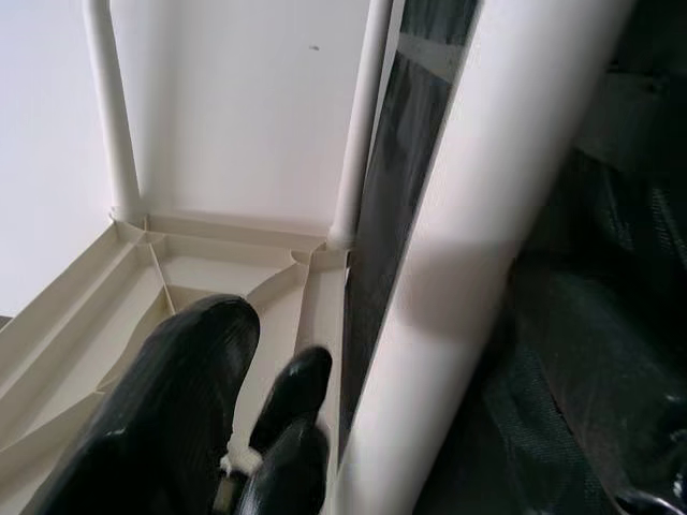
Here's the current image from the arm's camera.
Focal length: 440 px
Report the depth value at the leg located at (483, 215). 9.2 cm.
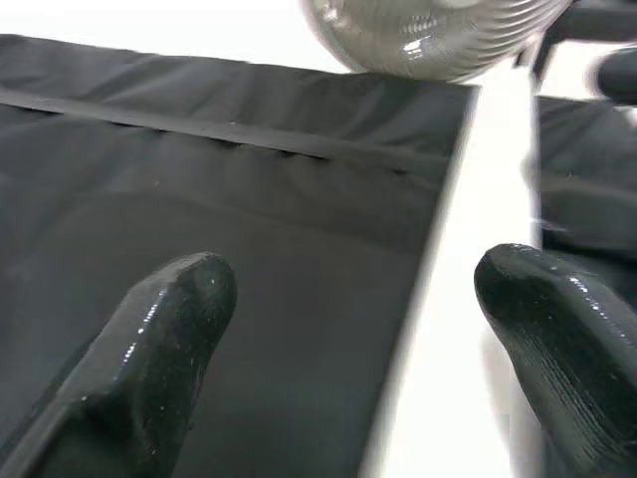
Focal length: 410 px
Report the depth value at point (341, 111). 27.6 cm.
